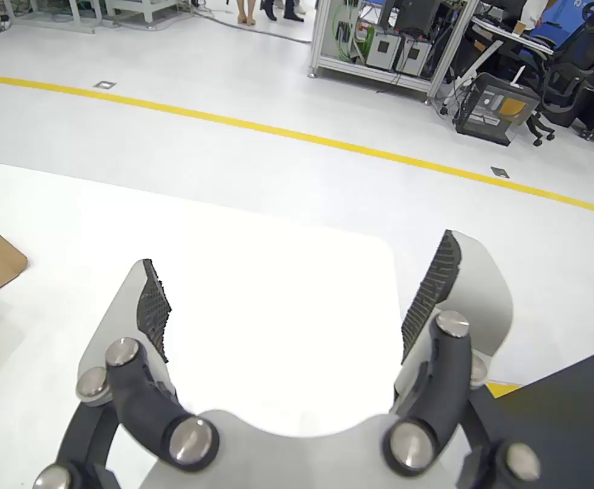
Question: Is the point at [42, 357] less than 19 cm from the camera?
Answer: No

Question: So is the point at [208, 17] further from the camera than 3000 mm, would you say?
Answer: Yes

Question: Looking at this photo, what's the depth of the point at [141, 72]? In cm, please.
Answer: It's 229.5 cm away.

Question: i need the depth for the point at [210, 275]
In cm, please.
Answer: That's 37.6 cm.

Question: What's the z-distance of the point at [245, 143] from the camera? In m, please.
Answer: Roughly 1.810 m.

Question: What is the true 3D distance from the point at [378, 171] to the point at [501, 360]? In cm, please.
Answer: roughly 119.9 cm

